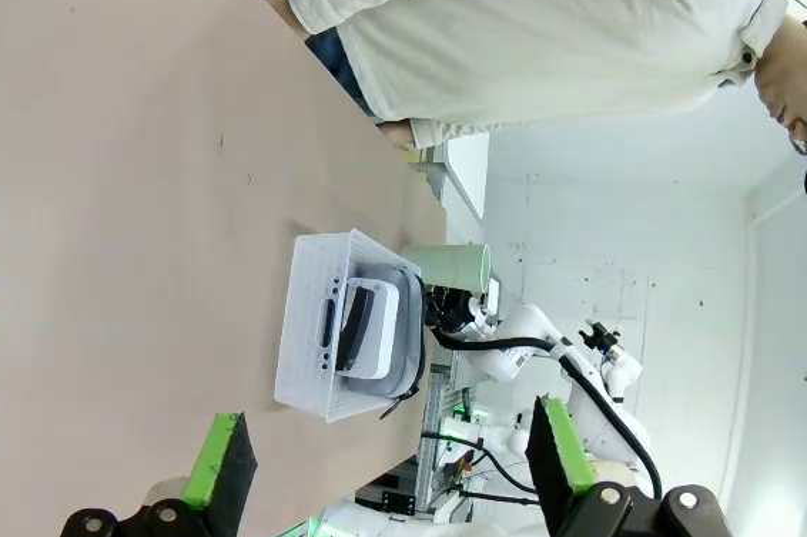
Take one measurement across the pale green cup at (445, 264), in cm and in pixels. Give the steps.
Real size ≈ 7.4 cm
Edges: (445, 245), (445, 285)
Apparent size = 285 − 245 = 40 px
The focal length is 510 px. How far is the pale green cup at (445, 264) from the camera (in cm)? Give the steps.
Depth = focal length × real size / apparent size = 510 × 7.4 / 40 = 94.3 cm
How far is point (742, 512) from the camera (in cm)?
243.4
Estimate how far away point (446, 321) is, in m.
1.001
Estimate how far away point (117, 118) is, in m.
0.337
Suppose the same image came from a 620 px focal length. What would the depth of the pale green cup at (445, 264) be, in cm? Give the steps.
Depth = focal length × real size / apparent size = 620 × 7.4 / 40 = 114.7 cm
